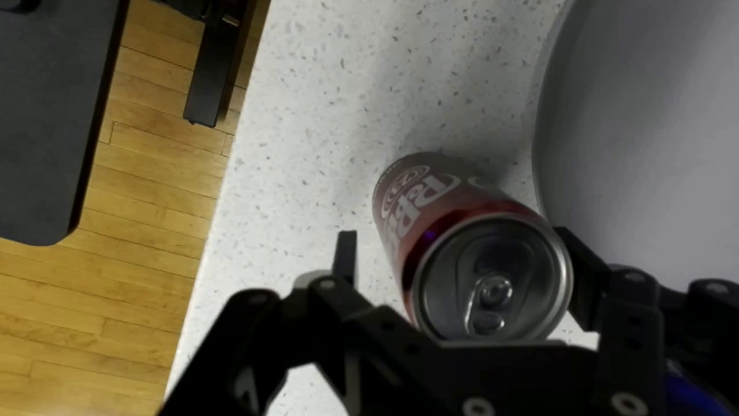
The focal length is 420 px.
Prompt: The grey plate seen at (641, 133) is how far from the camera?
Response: 9.2 in

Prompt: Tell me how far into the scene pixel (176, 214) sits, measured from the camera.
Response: 43.0 in

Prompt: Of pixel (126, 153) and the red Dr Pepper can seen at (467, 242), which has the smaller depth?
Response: the red Dr Pepper can seen at (467, 242)

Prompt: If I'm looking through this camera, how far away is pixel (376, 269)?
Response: 9.6 in

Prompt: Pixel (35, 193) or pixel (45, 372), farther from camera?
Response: pixel (45, 372)

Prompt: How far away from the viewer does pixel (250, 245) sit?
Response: 9.1 in

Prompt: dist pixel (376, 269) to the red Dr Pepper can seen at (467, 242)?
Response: 4.6 in

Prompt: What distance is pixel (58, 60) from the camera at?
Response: 10.5 in

